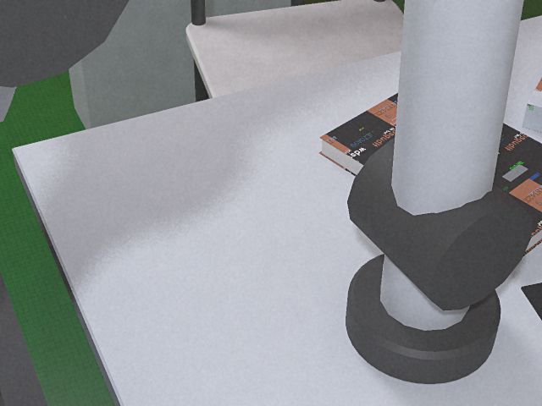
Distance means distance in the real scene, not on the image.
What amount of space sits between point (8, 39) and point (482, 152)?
33.2 cm

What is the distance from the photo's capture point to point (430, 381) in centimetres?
67.7

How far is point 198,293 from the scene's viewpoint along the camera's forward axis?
75.0cm

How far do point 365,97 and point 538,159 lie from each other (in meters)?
0.193

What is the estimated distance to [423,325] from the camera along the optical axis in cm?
67.4

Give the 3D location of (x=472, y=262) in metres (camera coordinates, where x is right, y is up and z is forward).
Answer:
(0.131, -0.039, 0.616)

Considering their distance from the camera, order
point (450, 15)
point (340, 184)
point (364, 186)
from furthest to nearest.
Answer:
point (340, 184)
point (364, 186)
point (450, 15)

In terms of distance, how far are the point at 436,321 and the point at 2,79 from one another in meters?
0.418

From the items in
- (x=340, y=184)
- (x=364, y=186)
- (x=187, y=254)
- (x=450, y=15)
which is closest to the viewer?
(x=450, y=15)

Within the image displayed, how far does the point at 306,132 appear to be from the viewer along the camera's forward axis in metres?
0.916

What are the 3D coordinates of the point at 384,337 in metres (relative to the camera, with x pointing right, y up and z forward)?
(0.081, -0.096, 0.671)

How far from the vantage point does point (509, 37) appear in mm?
526

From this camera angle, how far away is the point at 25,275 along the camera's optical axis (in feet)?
6.465

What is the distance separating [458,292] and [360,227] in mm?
84

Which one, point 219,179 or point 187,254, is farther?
point 219,179

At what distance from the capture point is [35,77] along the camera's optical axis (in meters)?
0.343

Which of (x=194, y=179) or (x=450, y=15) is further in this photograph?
(x=194, y=179)

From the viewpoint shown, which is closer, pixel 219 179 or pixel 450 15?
pixel 450 15

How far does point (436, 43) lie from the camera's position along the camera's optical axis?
52.4cm

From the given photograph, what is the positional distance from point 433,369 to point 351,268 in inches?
5.24

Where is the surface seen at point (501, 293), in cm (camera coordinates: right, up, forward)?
(18.4, -7.3, 75.3)

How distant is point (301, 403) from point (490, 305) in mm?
158

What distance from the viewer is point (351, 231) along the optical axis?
808 mm
